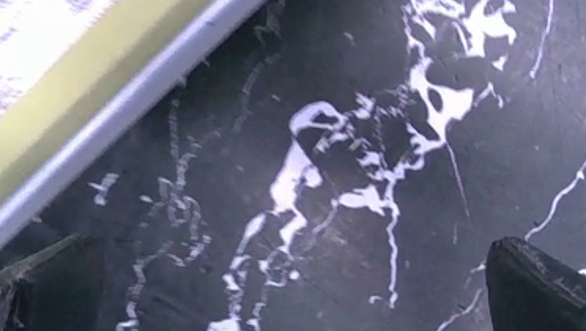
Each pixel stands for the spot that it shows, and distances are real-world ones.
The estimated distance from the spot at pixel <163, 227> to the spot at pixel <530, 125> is 0.161 m.
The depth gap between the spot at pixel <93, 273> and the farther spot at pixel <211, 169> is 0.144 m.
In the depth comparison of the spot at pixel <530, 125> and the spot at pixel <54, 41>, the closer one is the spot at pixel <54, 41>.
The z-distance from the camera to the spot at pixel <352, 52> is 0.276 m.
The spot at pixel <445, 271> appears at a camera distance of 0.283 m.
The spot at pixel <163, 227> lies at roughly 0.302 m from the camera.
